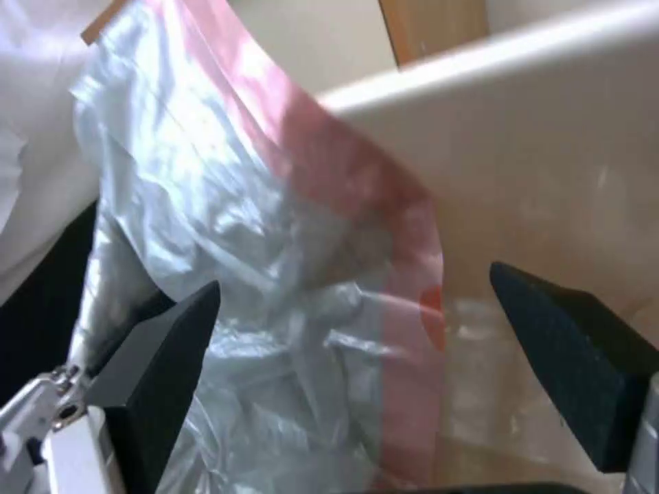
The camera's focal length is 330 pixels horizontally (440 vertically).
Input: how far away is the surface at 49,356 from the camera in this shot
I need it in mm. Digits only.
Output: 434
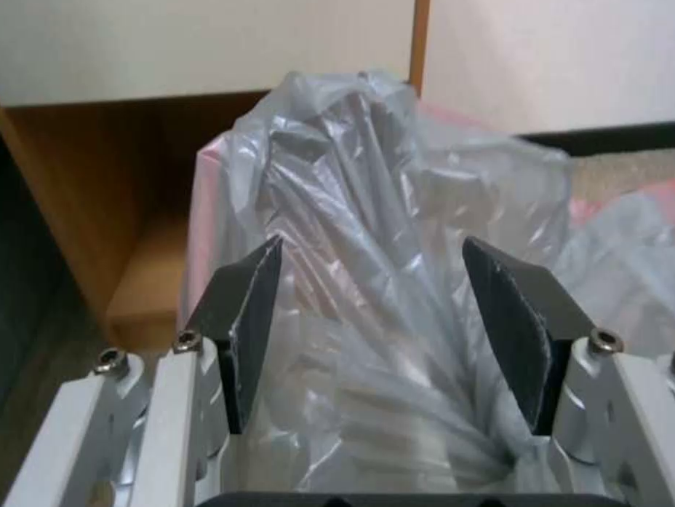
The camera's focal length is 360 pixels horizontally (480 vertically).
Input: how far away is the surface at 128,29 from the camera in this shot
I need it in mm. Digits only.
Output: 283
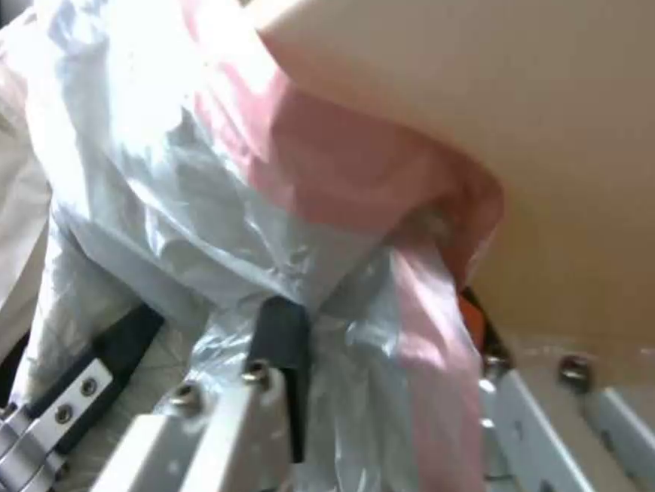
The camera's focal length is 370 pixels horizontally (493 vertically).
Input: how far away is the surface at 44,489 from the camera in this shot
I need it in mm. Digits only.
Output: 129
